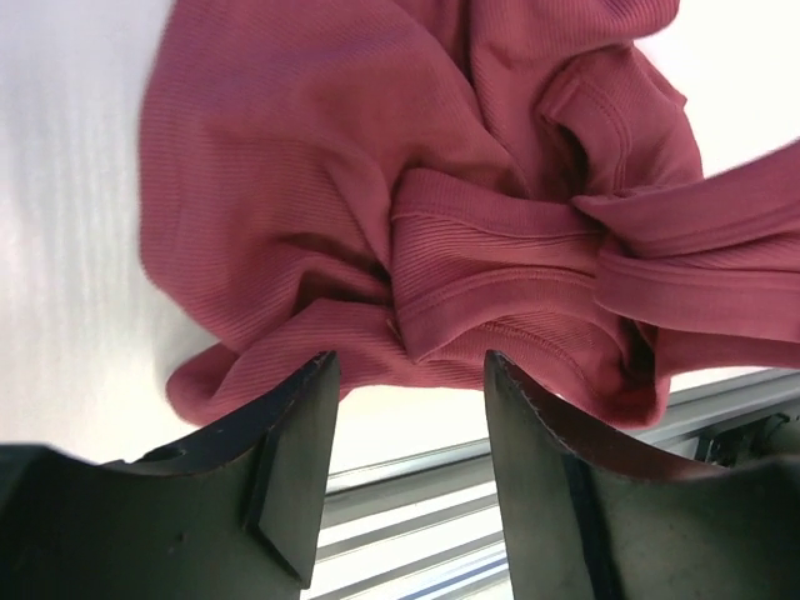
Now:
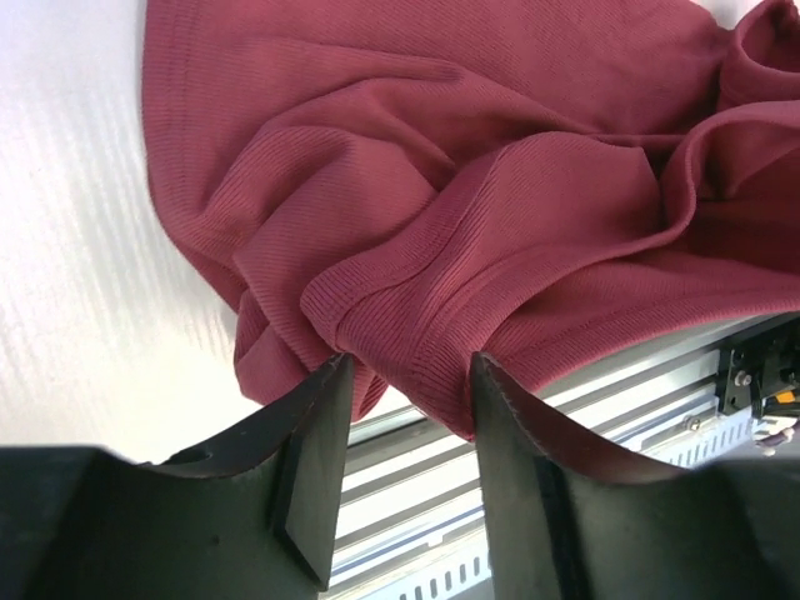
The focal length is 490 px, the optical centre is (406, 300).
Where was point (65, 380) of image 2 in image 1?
[77, 365]
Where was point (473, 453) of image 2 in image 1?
[474, 513]
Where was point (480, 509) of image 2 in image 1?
[468, 576]
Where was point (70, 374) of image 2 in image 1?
[86, 359]
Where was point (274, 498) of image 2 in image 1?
on the gripper
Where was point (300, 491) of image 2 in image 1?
on the gripper
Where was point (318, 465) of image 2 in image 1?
on the gripper
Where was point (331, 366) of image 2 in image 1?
on the gripper
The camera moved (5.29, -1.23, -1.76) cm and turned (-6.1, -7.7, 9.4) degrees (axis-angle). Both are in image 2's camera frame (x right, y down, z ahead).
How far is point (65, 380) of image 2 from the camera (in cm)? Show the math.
In image 1: (77, 365)
Lens distortion: small
With the camera's turn undone = (77, 365) rotated by (6.1, 7.7, -9.4) degrees = (178, 353)
Disparity in x = 178 - 65 = 113 px
Pixels from centre = 178 - 406 = -228 px
Depth = (focal length * move right - pixels from centre * move ahead) / disparity = (490 * 5.29 - (-228) * (-1.76)) / 113 = (2592.1 - 401.28) / 113 = 2190.82 / 113 = 19.4 cm
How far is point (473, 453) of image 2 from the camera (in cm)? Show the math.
In image 1: (474, 513)
Lens distortion: small
With the camera's turn undone = (474, 513) rotated by (6.1, 7.7, -9.4) degrees = (568, 440)
Disparity in x = 568 - 473 = 95 px
Pixels from centre = 568 - 406 = 162 px
Depth = (focal length * move right - pixels from centre * move ahead) / disparity = (490 * 5.29 - 162 * (-1.76)) / 95 = (2592.1 - (-285.12)) / 95 = 2877.22 / 95 = 30.3 cm
